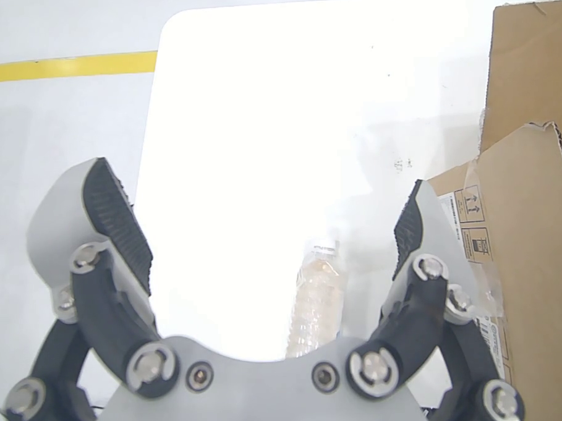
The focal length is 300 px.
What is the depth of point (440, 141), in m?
0.43
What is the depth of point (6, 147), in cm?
127.6
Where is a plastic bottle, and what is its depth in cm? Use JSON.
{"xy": [321, 282], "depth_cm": 38.9}
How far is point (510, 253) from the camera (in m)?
0.22
